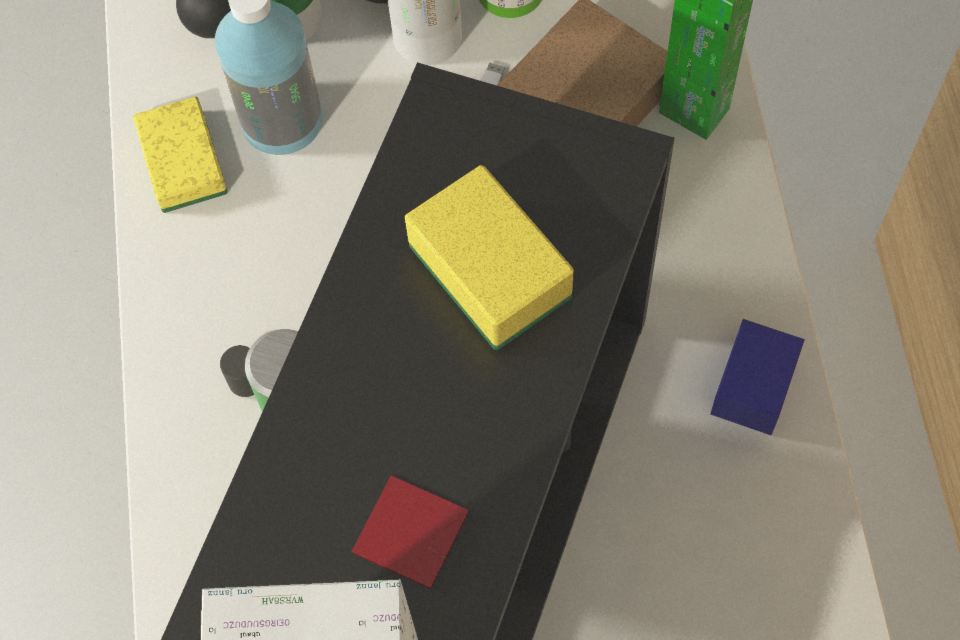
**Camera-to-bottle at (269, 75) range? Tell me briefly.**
Roughly 1.22 meters from the viewpoint.

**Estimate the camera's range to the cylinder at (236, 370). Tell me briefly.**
Maybe 1.21 meters.

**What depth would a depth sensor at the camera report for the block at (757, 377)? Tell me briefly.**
Depth: 1.19 meters.

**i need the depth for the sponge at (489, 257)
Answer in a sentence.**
It's roughly 0.92 meters from the lens.

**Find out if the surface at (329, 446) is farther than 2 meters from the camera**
No

